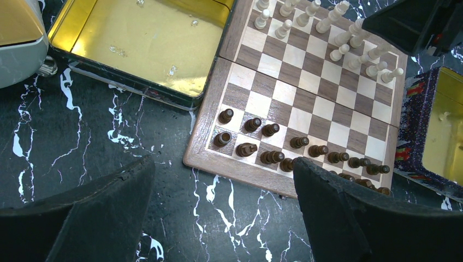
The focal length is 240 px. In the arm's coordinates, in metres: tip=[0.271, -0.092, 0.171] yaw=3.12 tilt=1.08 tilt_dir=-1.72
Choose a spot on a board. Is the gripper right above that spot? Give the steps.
Board: at (322, 103)
Going straight down, the gripper lands at: (198, 169)
Error right in the image ≈ 0.170 m
Error up in the image ≈ 0.092 m
Image right, in the arm's axes = (cos(yaw), sin(yaw)) = (cos(3.12), sin(3.12)) = (-1.000, 0.022)
Image up, in the arm's axes = (-sin(yaw), cos(yaw)) = (-0.022, -1.000)
Move = error right * image right + error up * image up = 0.170 * (-1.000, 0.022) + 0.092 * (-0.022, -1.000) = (-0.172, -0.088) m
Goal = tip + move = (0.271, -0.092) + (-0.172, -0.088) = (0.099, -0.180) m
Distance to move = sqrt((-0.172)^2 + (-0.088)^2) = 0.193 m
Lined up (within 0.02 m)? 0.193 >= 0.02, so no
